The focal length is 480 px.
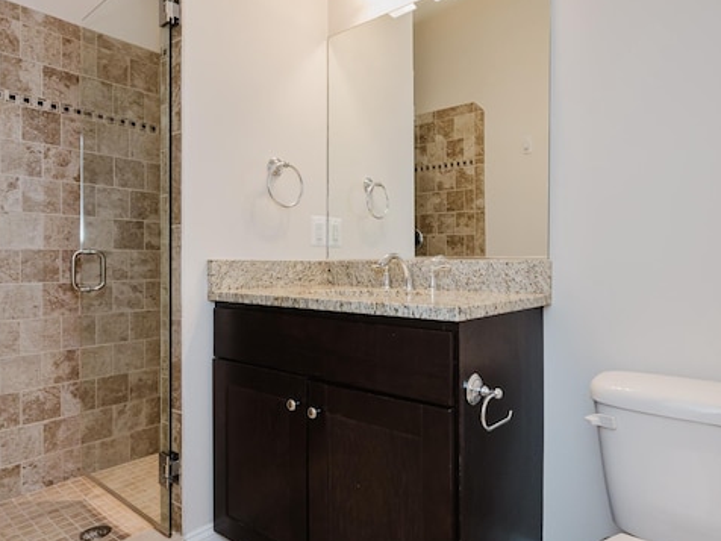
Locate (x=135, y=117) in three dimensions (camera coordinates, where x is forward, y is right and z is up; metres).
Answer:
(2.21, -1.03, 0.71)

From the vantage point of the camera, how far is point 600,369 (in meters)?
1.34

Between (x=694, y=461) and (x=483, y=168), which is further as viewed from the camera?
(x=483, y=168)

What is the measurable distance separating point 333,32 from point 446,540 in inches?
74.2

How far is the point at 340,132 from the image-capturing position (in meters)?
2.01

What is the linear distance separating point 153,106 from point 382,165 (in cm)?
109

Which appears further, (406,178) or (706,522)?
(406,178)

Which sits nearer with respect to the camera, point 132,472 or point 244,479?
point 244,479

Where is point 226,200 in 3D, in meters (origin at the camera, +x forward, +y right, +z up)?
(1.67, -0.46, 0.24)

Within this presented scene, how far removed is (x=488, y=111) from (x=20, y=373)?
2.12 metres

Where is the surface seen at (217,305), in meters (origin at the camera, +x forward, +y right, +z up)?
(1.64, -0.48, -0.12)

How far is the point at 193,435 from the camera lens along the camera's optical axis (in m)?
1.62

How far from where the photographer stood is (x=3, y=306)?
1990 mm

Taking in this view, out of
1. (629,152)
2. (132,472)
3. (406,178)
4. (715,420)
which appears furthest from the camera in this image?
(132,472)

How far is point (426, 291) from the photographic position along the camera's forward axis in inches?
64.8

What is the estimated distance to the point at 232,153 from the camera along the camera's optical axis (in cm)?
168

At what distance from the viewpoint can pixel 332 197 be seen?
2.03 meters

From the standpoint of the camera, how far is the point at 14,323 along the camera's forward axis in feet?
6.62

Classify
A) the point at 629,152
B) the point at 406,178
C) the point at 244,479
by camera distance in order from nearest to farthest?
1. the point at 629,152
2. the point at 244,479
3. the point at 406,178

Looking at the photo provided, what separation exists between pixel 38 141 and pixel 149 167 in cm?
43

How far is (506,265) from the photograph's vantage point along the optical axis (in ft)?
4.88

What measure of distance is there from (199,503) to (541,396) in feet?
3.82

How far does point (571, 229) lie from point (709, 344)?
1.47 ft
